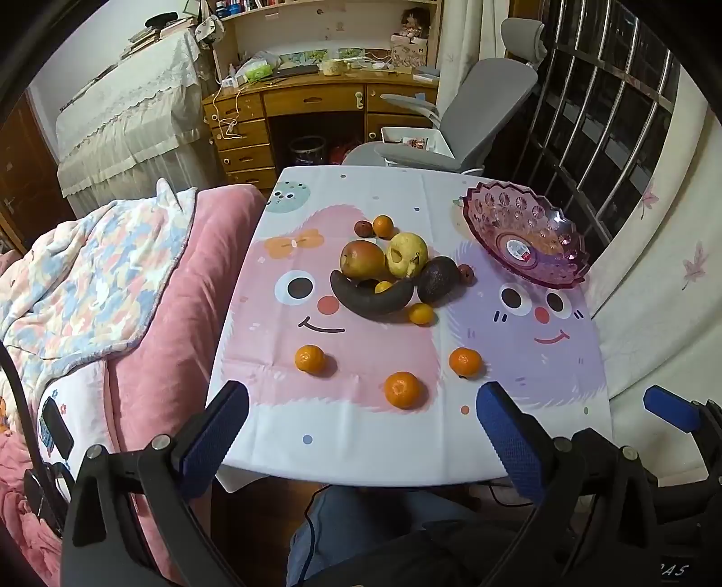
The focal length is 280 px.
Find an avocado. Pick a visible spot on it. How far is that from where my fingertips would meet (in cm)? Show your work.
Where the fingertips would meet: pixel (359, 379), depth ≈ 13.1 cm
Avocado: pixel (440, 276), depth ≈ 39.6 cm
Forward = object depth − fingertip depth = 39.6 − 13.1 = 26.5 cm
Right of the fingertips ≈ 11.9 cm
Down from the fingertips ≈ -8.0 cm
Straight-line distance = √(forward² + right² + down²) = √(26.5² + 11.9² + (-8.0)²) = 30.1 cm
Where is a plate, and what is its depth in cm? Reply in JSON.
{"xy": [525, 233], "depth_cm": 50.8}
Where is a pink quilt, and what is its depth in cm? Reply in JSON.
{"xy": [159, 384], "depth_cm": 48.6}
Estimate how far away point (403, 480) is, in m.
0.299
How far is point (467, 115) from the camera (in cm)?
73.1
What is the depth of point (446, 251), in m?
0.482
